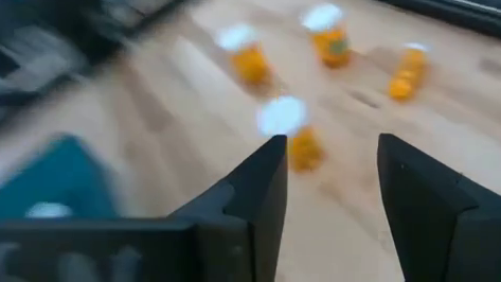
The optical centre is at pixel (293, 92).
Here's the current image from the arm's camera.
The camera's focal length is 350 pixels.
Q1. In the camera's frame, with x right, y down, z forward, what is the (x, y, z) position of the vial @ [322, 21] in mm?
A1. 29, -84, 396

